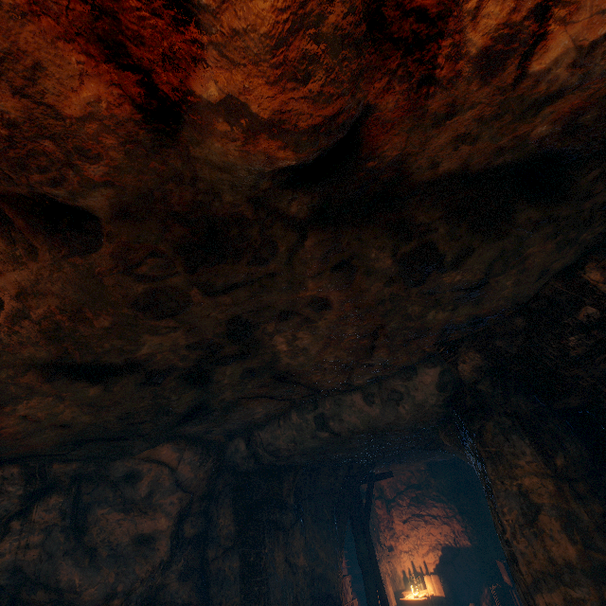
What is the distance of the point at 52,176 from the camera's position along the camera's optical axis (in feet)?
5.30

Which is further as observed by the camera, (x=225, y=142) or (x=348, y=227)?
(x=348, y=227)

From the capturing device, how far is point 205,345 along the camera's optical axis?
394 cm

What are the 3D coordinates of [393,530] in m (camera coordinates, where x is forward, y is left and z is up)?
(13.04, -3.89, -9.80)

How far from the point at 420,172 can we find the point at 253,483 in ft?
25.8

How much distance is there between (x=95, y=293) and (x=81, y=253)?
0.46m

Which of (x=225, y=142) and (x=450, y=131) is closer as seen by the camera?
(x=225, y=142)

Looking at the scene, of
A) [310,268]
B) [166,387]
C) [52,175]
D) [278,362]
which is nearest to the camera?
[52,175]

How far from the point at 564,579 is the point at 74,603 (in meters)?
7.48

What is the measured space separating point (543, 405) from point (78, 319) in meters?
6.26

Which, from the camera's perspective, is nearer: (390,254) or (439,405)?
(390,254)

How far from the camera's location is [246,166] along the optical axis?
1.70 meters

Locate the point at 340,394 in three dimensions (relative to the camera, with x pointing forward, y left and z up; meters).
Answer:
(6.33, -0.78, -1.91)

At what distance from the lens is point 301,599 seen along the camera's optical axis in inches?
287

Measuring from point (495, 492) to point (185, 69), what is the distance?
603 centimetres

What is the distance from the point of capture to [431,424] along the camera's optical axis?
243 inches

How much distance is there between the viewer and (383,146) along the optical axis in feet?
6.99

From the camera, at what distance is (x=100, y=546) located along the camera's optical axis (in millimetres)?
5723

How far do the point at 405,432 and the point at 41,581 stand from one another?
288 inches

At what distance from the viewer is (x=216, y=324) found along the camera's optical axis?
11.7 ft

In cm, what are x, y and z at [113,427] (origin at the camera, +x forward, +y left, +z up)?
(459, 287, -188)

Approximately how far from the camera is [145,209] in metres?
2.03

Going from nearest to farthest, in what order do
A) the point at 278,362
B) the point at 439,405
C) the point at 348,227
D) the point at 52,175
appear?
the point at 52,175, the point at 348,227, the point at 278,362, the point at 439,405
